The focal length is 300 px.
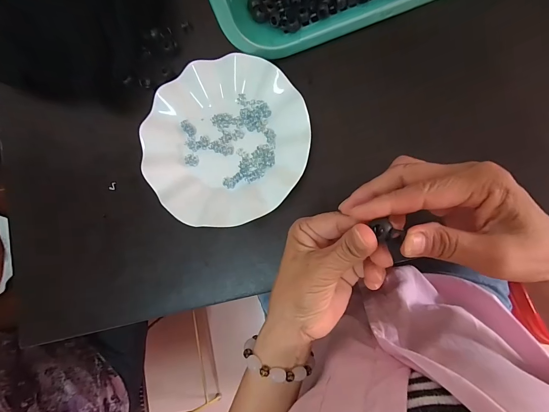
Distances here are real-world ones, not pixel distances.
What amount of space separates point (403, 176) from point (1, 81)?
48.3cm

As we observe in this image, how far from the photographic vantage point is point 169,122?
346 millimetres

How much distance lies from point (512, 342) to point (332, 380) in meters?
0.241

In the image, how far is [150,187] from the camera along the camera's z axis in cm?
32.6

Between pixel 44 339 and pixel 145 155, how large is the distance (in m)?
0.241

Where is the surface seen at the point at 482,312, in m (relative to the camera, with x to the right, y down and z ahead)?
(0.245, 0.125, 0.349)

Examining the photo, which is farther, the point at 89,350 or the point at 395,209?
the point at 89,350

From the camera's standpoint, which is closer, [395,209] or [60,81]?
[395,209]

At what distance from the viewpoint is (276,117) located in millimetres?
329

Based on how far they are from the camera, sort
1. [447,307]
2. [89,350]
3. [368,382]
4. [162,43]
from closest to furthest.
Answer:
[368,382]
[447,307]
[162,43]
[89,350]

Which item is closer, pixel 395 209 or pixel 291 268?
pixel 395 209

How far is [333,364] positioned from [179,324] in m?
0.788

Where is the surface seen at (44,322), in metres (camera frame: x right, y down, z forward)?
(-0.269, 0.137, 0.348)

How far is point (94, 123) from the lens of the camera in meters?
0.359

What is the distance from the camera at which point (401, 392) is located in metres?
0.181

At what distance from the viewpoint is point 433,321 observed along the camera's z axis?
0.280 m

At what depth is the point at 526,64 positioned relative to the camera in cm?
32.1

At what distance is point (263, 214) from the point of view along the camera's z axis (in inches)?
12.25

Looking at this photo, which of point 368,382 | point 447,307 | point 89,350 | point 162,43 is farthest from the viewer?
point 89,350

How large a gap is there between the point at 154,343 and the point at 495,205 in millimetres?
889

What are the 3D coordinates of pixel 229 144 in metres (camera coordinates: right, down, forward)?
(-0.051, -0.069, 0.336)

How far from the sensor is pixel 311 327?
23.0 cm

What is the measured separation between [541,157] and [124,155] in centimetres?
46.0
